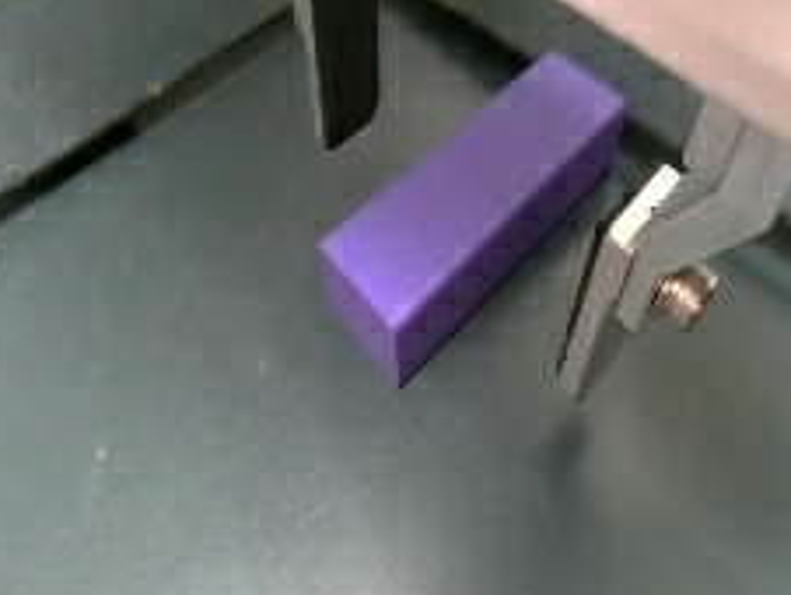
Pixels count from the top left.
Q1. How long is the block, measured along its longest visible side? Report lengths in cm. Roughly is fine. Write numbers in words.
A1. Ten centimetres

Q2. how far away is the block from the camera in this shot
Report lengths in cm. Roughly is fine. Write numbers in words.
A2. Fifteen centimetres

